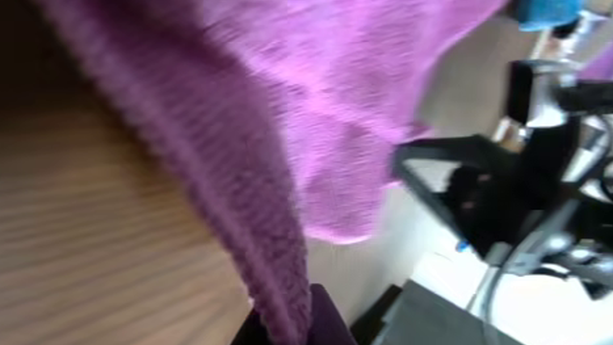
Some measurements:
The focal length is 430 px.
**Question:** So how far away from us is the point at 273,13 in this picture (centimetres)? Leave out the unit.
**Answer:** 12.0

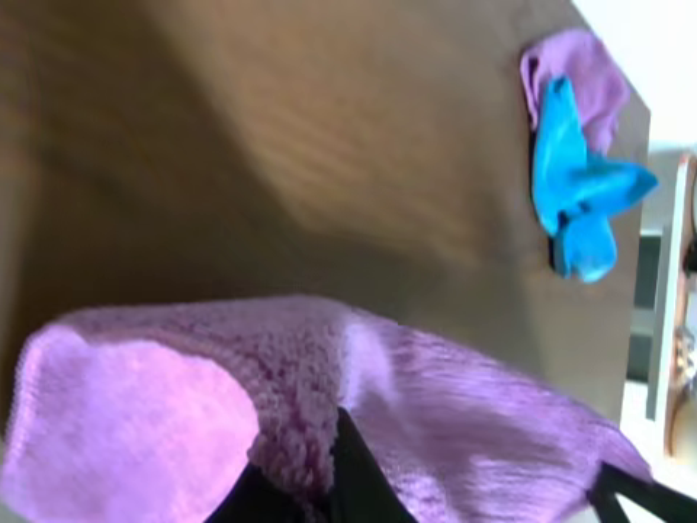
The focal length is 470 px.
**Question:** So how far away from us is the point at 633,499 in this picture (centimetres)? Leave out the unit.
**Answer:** 24.0

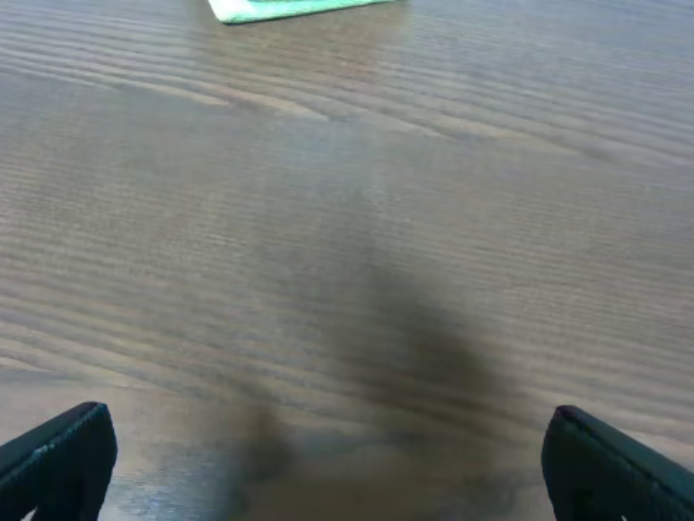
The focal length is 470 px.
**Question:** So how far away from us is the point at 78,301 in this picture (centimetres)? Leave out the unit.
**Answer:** 20.7

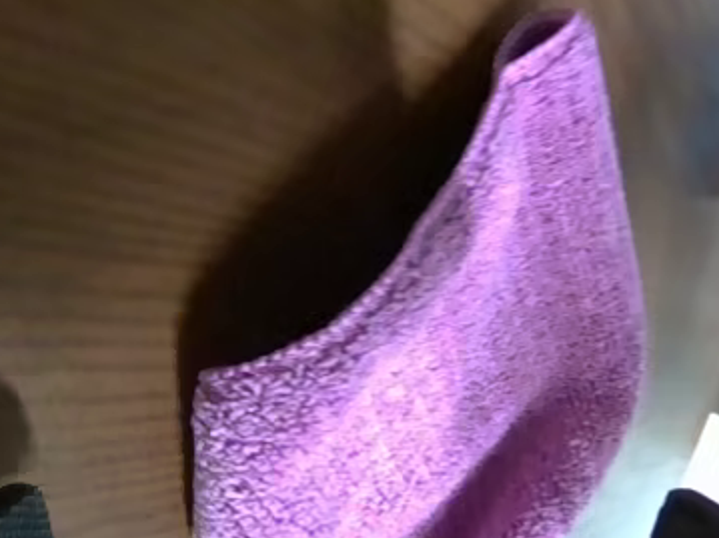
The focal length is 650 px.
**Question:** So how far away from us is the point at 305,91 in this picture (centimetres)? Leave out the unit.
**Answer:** 12.4

